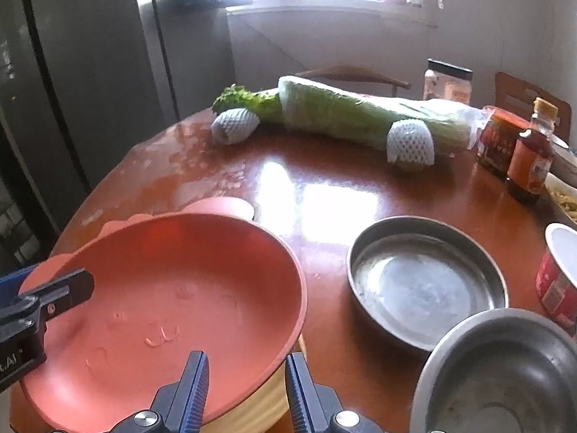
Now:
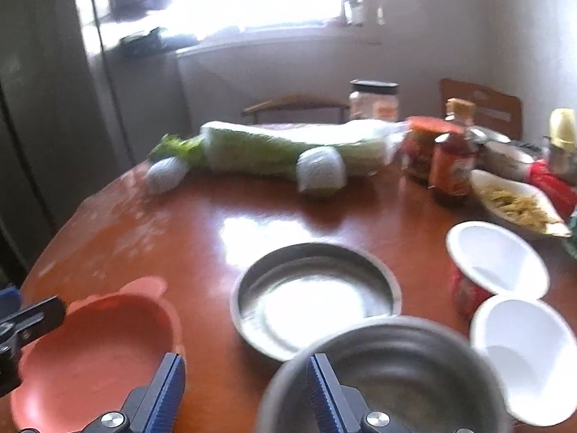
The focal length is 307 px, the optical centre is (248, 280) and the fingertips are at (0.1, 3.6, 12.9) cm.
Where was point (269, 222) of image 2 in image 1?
[355, 190]
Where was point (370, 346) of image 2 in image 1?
[493, 338]
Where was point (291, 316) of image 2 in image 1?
[401, 295]
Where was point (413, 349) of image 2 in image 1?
[528, 345]
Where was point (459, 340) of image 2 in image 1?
[571, 341]
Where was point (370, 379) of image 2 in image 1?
[484, 371]
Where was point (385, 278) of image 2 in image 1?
[493, 266]
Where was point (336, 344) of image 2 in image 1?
[471, 334]
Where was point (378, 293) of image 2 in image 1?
[480, 280]
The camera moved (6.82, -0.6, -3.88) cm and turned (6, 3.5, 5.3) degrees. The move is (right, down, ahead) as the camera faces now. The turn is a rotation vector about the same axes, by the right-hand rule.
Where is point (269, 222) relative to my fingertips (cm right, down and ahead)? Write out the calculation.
Same point in image 1: (355, 190)
Lens distortion: too large to triangulate
Depth ≈ 36.9 cm
Right of the camera = (x - centre x) * depth / focal length = (269 - 248) * 36.9 / 307 = 2.5 cm
Down from the camera = (y - centre y) * depth / focal length = (222 - 280) * 36.9 / 307 = -7.0 cm
Offset = (right, down, depth) - fingertips = (2.5, -7.0, 36.9) - (0.1, 3.6, 12.9) = (2.4, -10.6, 24.0) cm
Between the fingers? no
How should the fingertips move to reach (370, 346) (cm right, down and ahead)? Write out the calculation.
Same point in image 1: (493, 338)
Lens distortion: too large to triangulate
Depth ≈ 18.5 cm
Right of the camera ≈ 7.9 cm
Down from the camera ≈ 4.3 cm
Offset = (right, down, depth) - fingertips = (7.9, 4.3, 18.5) - (0.1, 3.6, 12.9) = (7.8, 0.7, 5.6) cm
Between the fingers? no
